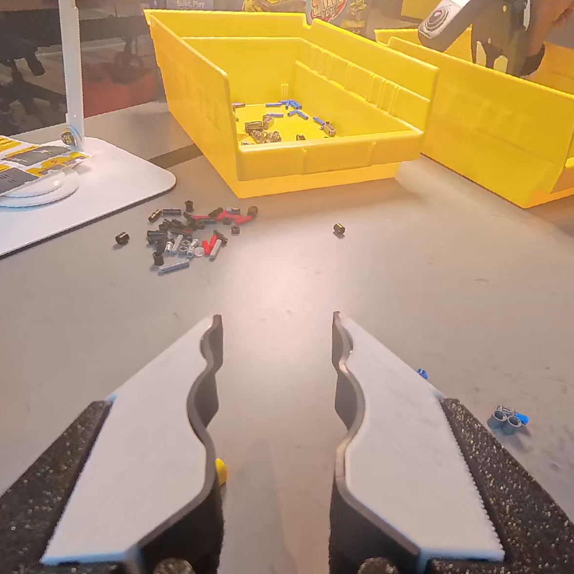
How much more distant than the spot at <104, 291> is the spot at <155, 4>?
about 282 mm
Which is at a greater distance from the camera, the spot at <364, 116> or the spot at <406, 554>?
the spot at <364, 116>
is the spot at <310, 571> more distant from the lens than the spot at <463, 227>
no
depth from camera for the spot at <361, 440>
about 79 mm
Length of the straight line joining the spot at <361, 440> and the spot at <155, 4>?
about 636 mm
